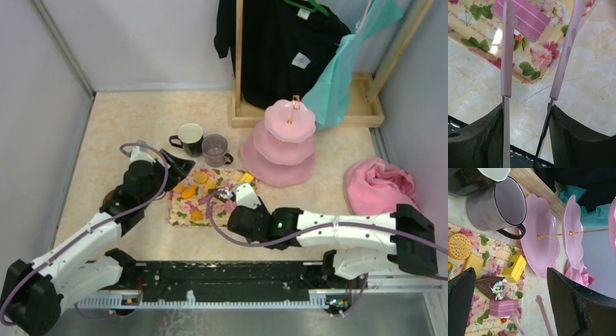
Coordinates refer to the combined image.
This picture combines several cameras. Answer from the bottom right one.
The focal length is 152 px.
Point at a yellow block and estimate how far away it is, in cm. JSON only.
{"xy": [514, 267], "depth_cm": 35.1}
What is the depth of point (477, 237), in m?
0.302
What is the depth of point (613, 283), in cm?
69.4
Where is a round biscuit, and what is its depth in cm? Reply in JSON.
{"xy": [458, 245], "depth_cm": 26.4}
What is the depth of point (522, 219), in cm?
29.1
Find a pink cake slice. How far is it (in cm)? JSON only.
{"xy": [503, 307], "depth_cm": 31.3}
